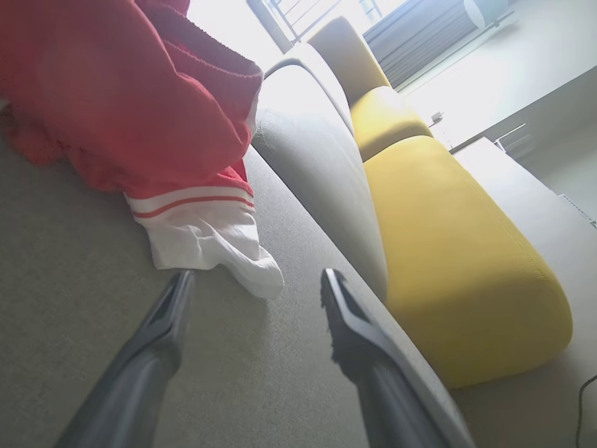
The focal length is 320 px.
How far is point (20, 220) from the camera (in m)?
0.167
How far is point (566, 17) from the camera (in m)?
1.859
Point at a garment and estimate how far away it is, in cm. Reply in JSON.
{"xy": [117, 105], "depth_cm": 16.8}
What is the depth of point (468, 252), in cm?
78.4
